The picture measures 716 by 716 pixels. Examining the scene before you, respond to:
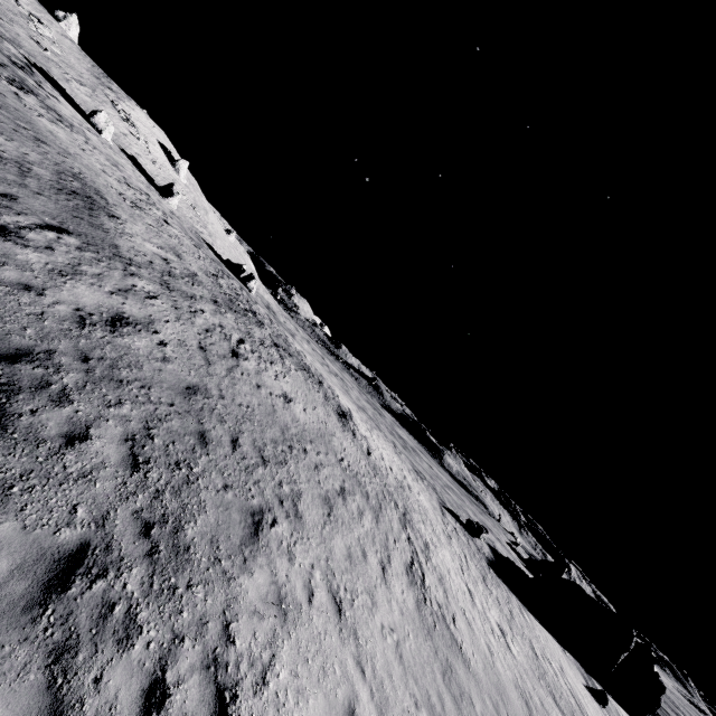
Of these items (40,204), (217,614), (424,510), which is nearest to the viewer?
(217,614)

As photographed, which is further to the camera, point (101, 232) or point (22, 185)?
point (101, 232)

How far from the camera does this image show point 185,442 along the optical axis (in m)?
8.34

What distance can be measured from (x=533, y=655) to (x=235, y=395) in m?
25.3

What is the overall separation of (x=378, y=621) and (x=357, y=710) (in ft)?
10.0

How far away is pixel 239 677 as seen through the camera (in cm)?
552

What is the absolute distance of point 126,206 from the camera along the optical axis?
18.9 m

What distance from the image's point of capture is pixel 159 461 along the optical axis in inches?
288

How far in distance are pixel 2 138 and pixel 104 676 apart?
16.1m

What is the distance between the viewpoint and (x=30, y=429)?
225 inches

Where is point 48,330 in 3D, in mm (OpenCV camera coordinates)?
(-6561, -581, 7594)

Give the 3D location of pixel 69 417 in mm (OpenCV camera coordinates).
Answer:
(-5164, 1073, 6418)

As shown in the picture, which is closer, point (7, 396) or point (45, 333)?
point (7, 396)

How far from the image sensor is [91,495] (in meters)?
5.70

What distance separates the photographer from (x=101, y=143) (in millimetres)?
32438

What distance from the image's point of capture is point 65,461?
576 centimetres

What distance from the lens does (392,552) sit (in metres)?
14.1

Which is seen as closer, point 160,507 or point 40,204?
point 160,507

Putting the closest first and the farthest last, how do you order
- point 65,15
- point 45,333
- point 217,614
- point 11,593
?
point 11,593 < point 217,614 < point 45,333 < point 65,15

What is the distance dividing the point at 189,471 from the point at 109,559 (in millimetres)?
2610

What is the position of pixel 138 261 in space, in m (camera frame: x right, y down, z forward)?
(-8.37, -3.69, 13.63)

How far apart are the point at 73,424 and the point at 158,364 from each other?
3583 millimetres

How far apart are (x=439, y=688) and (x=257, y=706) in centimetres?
764
